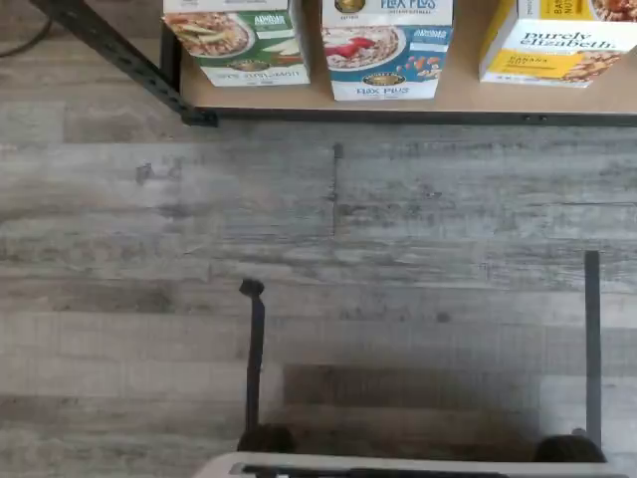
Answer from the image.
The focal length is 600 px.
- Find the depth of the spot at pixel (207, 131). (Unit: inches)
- 34 inches.
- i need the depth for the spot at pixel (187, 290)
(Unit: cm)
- 86 centimetres.
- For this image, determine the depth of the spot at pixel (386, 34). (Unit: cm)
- 58 centimetres.
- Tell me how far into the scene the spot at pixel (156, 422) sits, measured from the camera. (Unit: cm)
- 86 centimetres.
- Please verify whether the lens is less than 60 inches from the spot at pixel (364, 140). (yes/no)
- Yes.
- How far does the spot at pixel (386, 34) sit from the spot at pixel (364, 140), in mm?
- 269 millimetres.
